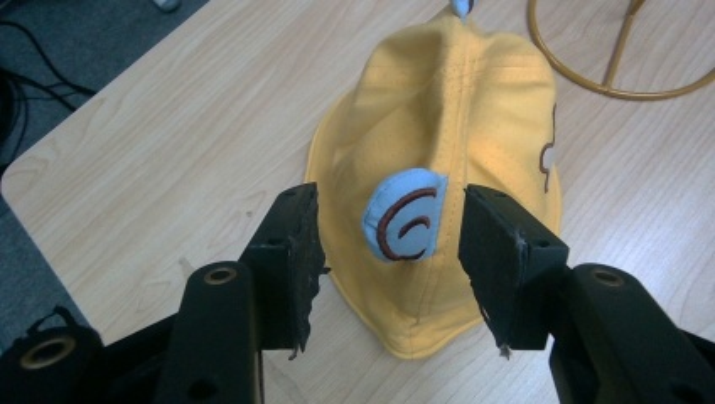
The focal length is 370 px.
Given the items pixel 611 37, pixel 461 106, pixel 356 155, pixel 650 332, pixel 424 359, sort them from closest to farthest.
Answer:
pixel 650 332, pixel 461 106, pixel 356 155, pixel 424 359, pixel 611 37

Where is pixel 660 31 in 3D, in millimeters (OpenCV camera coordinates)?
(248, -141, 298)

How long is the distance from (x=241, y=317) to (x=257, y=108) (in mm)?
287

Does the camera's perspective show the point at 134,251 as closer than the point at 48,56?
Yes

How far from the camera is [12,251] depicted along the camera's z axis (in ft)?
3.32

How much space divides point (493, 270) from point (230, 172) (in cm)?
26.0

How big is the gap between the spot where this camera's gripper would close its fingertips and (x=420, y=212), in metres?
0.04

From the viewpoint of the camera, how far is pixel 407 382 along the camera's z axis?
241 millimetres

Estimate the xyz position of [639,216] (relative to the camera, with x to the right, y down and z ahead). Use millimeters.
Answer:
(199, 10, 256)

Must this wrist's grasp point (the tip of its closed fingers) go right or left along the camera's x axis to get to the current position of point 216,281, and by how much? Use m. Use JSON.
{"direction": "left", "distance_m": 0.037}

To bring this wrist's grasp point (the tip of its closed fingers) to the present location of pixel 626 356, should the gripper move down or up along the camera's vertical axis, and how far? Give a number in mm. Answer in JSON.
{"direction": "down", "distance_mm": 20}

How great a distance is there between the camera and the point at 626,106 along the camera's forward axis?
0.925 ft

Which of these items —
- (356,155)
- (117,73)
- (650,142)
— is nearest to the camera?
(356,155)

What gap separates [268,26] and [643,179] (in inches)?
13.36

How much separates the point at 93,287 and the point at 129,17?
4.149 ft

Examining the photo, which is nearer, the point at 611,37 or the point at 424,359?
the point at 424,359

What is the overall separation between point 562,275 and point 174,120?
1.105 feet

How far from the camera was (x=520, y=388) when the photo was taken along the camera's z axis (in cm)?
23.3

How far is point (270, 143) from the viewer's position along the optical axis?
308 mm

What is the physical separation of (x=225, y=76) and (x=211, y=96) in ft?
0.08

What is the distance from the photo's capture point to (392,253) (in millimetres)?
154

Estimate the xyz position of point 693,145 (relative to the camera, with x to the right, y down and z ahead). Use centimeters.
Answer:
(24.7, -4.2, 26.7)

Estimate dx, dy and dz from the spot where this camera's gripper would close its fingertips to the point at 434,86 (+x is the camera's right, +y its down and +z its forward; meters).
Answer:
(0.024, -0.053, 0.050)

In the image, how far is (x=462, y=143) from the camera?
0.16 metres

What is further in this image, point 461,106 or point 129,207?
point 129,207

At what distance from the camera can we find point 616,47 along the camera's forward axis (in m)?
0.30

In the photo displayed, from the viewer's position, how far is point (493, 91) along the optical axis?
18.4cm
